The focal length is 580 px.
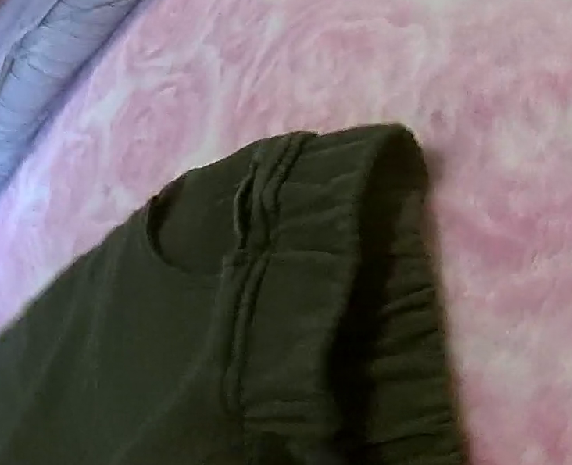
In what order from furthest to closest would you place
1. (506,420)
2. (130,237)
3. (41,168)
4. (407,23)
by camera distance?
1. (41,168)
2. (130,237)
3. (407,23)
4. (506,420)

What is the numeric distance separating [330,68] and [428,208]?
0.107m

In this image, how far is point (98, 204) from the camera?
40.4 cm

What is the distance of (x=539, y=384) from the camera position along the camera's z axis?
134 millimetres

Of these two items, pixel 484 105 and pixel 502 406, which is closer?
pixel 502 406

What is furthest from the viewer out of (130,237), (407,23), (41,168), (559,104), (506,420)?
(41,168)

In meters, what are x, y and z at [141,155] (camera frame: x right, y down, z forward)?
(-0.097, -0.053, 0.385)

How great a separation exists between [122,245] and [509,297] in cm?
20.3

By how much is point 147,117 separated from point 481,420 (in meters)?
0.330

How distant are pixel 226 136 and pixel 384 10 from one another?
0.361 feet

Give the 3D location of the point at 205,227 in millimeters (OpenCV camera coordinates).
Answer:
(-32, -2, 237)

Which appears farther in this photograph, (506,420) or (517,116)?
(517,116)

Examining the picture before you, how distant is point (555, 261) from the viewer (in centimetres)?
14.5

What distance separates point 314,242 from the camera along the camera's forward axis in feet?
0.613

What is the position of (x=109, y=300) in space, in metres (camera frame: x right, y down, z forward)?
(-0.087, 0.033, 0.281)

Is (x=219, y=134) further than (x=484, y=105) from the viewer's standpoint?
Yes

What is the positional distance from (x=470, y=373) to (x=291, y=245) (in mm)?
72

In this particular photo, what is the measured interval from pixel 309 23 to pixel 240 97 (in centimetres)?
5.6

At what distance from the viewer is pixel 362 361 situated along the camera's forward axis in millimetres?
163

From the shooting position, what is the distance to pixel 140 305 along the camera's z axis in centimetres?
25.7

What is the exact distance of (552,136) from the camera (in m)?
0.162

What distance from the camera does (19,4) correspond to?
1.653 feet

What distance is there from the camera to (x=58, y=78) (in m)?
0.556
